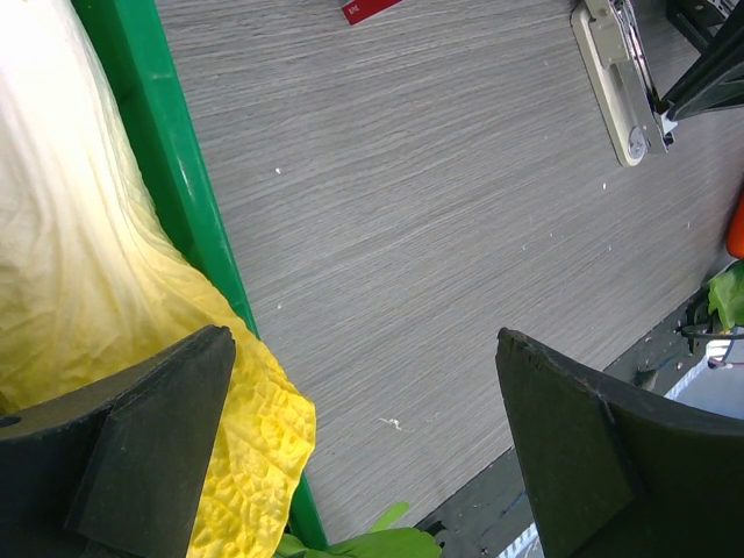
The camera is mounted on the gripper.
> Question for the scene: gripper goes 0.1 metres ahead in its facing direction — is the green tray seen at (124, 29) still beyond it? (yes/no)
No.
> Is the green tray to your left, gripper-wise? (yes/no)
Yes.
